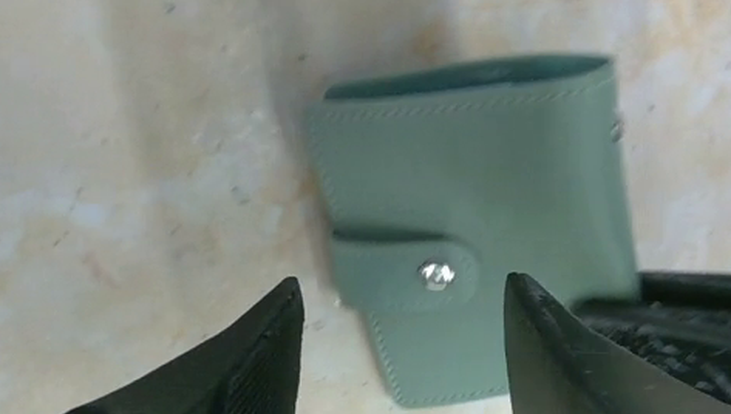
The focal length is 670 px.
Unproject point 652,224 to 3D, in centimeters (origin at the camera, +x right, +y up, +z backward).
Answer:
(12.0, -0.7, -27.0)

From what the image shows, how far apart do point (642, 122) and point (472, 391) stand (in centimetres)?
12.7

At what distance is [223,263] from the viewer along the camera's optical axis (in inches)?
7.10

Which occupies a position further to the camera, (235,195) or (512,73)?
(235,195)

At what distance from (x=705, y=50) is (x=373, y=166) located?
179 millimetres

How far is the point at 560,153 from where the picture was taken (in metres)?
0.150

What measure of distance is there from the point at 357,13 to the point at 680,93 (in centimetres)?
15.2

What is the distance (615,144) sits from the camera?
0.494 ft

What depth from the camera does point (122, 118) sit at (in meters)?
0.161

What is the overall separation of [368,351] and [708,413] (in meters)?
0.142

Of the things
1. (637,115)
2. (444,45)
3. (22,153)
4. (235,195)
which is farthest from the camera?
(637,115)

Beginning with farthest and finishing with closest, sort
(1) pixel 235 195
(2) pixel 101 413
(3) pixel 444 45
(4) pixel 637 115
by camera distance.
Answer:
1. (4) pixel 637 115
2. (3) pixel 444 45
3. (1) pixel 235 195
4. (2) pixel 101 413

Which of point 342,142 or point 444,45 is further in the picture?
point 444,45

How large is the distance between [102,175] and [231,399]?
0.093 meters

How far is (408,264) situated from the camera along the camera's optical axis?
0.179 meters

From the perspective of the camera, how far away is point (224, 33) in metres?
0.170

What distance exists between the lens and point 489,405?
0.240 meters

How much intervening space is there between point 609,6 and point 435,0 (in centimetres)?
7.8

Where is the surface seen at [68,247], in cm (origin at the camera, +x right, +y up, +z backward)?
(-6.9, -1.0, -16.0)

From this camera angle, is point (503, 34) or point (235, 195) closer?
point (235, 195)

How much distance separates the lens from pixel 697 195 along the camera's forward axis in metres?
0.282

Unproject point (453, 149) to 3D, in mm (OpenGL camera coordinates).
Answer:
(21, 14, -160)

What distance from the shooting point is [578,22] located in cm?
22.9
